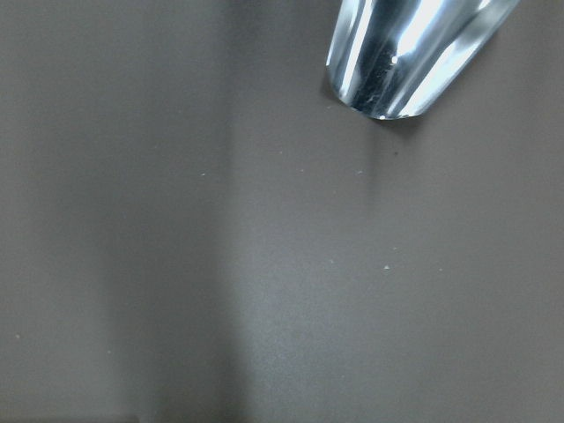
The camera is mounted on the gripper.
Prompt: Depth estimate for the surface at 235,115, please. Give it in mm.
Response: 273 millimetres

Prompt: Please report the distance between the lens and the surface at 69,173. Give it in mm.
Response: 278 millimetres

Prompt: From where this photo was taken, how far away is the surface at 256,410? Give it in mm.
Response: 305 millimetres

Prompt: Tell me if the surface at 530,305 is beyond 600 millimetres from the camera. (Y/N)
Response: N

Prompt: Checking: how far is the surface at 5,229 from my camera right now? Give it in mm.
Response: 283 millimetres

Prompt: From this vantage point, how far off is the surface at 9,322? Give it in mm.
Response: 293 millimetres

